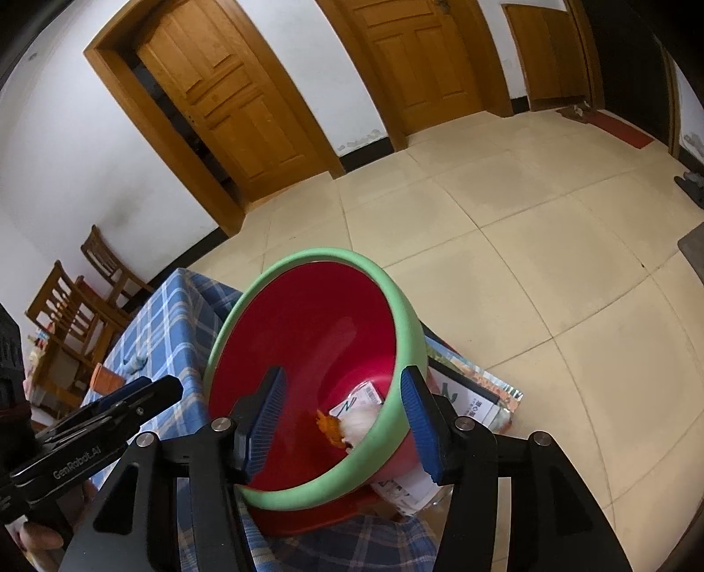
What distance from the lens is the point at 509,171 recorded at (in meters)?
1.017

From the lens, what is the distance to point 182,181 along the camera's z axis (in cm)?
149.8

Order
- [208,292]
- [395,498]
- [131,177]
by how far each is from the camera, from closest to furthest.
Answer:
[395,498]
[208,292]
[131,177]

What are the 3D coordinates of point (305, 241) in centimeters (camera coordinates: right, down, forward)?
(-20.6, -29.9, 135.4)

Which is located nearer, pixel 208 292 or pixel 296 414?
pixel 296 414

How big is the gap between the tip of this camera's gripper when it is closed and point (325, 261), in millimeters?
157

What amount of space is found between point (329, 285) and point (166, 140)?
1.864m

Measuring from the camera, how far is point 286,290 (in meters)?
0.310

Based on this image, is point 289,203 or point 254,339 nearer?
point 254,339

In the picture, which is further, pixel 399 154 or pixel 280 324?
pixel 399 154

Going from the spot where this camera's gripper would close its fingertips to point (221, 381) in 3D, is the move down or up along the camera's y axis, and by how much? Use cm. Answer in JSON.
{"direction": "down", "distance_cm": 5.9}

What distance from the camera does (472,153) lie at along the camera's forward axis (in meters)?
1.225

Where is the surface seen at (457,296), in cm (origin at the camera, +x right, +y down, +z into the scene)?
(34.2, -1.2, 78.5)

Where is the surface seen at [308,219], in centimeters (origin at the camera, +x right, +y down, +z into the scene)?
(-21.2, -46.1, 148.7)

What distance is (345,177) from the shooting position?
5.331ft

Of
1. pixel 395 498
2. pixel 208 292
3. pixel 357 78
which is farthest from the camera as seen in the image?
pixel 357 78

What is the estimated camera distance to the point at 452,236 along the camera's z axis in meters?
0.938

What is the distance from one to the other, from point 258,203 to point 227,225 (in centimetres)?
36.5

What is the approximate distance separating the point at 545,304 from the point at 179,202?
7.061ft

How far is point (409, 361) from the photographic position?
0.168m

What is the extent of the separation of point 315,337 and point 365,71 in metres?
1.606

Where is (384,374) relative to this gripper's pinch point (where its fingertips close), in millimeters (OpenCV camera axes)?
(60, 81, 287)

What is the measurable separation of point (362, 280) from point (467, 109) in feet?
6.967

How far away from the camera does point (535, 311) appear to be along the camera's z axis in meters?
0.632

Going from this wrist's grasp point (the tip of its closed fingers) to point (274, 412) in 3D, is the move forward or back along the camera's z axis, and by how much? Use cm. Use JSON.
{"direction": "back", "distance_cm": 3.1}

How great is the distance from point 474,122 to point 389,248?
1.340m

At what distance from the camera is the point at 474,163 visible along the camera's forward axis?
3.808 ft
